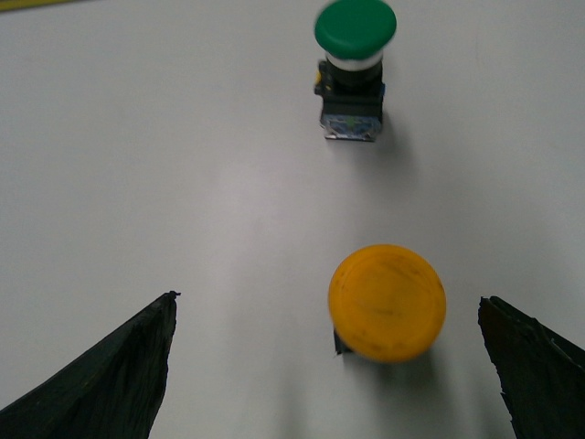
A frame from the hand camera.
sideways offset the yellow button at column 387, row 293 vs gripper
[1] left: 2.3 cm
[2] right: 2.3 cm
2

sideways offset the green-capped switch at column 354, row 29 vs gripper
right: 2.0 cm

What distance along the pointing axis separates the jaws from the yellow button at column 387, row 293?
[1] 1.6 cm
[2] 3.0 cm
1

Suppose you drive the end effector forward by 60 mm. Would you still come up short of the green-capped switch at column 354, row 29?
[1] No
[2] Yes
2

